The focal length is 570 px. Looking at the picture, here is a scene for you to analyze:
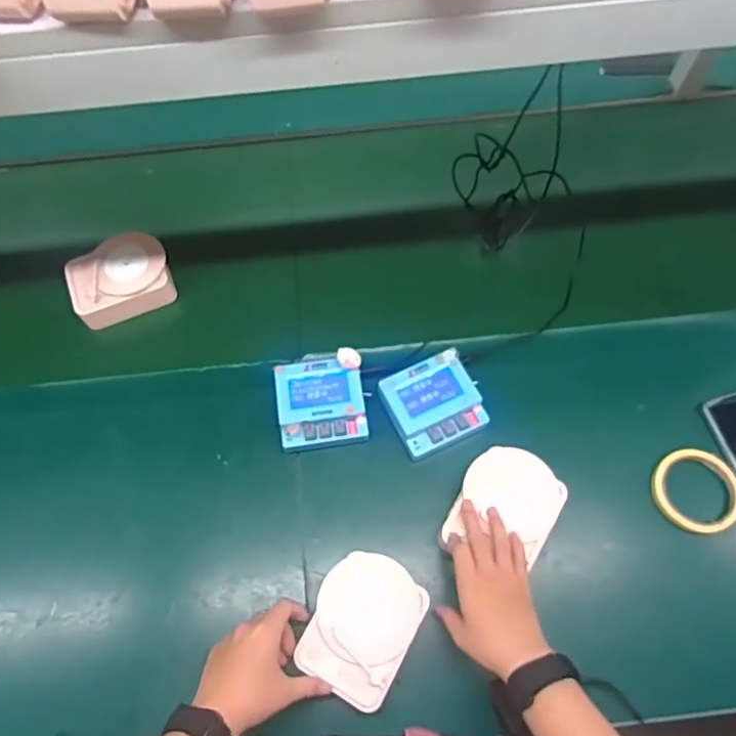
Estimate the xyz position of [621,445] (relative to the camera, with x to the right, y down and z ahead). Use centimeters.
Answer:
(30.4, 9.3, 68.4)

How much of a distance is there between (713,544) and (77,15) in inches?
29.83

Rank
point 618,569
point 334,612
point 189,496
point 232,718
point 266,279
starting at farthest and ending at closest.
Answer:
point 266,279
point 189,496
point 618,569
point 334,612
point 232,718

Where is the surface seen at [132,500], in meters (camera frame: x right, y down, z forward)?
(-0.301, 0.169, 0.724)

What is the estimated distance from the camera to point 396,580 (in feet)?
1.895

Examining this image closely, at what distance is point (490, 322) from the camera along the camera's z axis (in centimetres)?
82.0

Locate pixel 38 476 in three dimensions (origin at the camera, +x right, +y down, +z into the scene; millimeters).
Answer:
(-425, 140, 730)

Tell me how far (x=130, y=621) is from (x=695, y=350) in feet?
2.609

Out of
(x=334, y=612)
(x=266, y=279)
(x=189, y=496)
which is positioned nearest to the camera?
(x=334, y=612)

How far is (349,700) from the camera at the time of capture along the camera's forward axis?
1.778 feet

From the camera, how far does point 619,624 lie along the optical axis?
619mm

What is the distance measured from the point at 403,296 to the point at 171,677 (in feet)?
2.056

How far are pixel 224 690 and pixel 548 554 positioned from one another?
36.8 cm

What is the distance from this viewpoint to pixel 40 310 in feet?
2.588

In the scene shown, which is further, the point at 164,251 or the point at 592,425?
the point at 164,251

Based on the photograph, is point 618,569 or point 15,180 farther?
point 15,180

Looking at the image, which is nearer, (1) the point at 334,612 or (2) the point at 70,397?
(1) the point at 334,612

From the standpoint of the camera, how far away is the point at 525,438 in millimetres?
711

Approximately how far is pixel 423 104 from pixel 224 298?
452 mm

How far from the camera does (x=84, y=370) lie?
0.798m

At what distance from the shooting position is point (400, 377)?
68.3 centimetres

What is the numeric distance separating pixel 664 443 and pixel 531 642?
12.45 inches

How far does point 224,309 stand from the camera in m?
0.814
